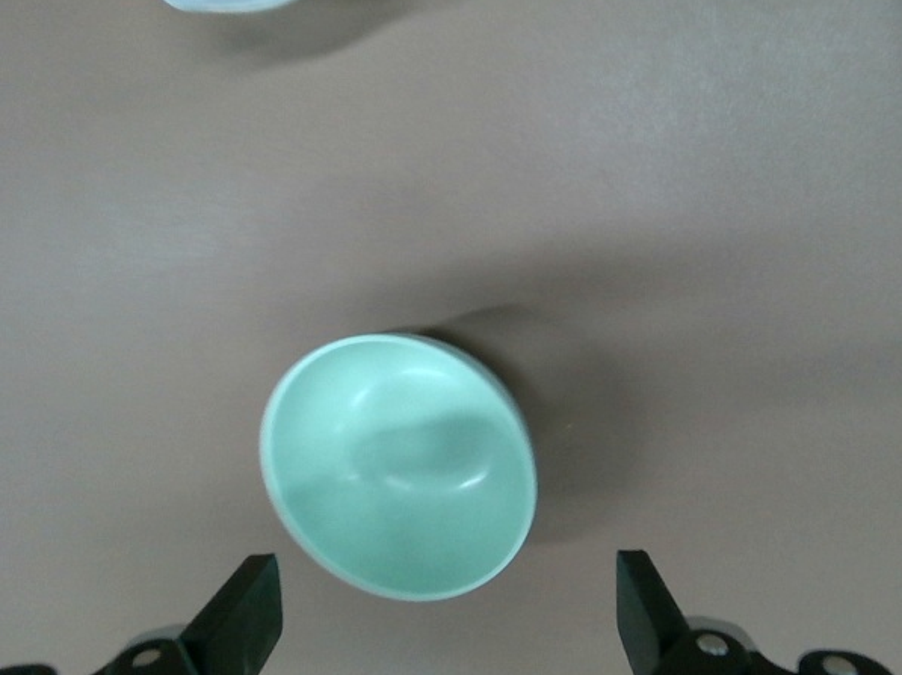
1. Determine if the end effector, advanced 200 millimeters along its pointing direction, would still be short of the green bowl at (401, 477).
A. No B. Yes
A. No
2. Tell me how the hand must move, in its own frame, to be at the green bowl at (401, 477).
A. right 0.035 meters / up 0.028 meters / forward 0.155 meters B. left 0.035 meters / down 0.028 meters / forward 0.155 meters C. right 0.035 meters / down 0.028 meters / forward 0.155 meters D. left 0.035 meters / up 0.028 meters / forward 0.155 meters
B. left 0.035 meters / down 0.028 meters / forward 0.155 meters
